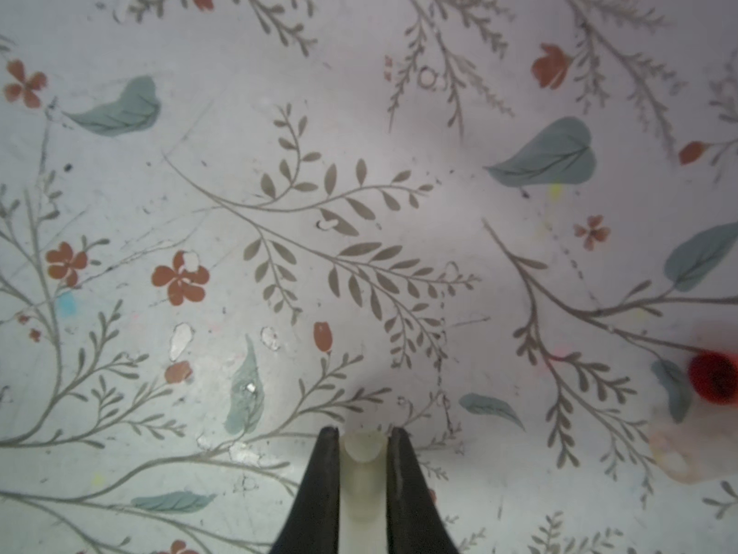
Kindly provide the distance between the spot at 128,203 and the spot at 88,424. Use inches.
~2.8 in
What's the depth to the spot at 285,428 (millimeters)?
Maybe 107 mm.
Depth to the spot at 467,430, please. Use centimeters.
Around 10.9 cm.
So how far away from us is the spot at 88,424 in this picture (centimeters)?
Around 10.4 cm.
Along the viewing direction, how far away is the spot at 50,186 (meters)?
0.093 m.
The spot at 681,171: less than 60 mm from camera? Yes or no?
No
